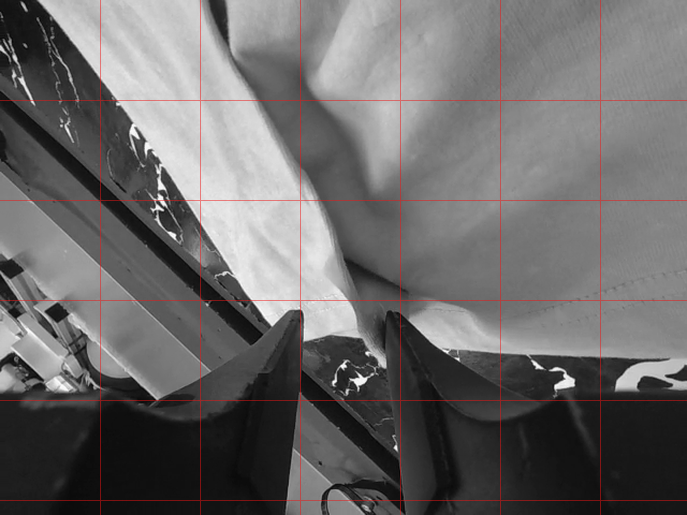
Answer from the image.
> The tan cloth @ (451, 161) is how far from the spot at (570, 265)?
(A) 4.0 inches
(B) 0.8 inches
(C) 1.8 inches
(C)
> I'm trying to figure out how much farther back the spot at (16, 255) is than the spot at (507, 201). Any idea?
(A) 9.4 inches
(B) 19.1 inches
(B)
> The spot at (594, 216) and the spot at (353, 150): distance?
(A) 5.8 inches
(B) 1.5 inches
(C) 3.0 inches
(C)
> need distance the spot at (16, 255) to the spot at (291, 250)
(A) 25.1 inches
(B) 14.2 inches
(A)
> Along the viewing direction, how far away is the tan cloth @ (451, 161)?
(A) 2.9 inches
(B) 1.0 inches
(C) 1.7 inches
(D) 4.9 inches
(D)
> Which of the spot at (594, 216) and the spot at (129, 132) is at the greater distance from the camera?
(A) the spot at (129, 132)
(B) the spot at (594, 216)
(A)
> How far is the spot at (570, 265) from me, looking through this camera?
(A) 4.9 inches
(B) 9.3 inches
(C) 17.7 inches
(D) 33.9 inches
(A)
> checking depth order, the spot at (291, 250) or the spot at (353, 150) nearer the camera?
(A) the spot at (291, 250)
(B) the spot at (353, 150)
(B)
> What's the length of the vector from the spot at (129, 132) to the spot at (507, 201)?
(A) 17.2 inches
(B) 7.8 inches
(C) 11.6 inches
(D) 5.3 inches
(B)
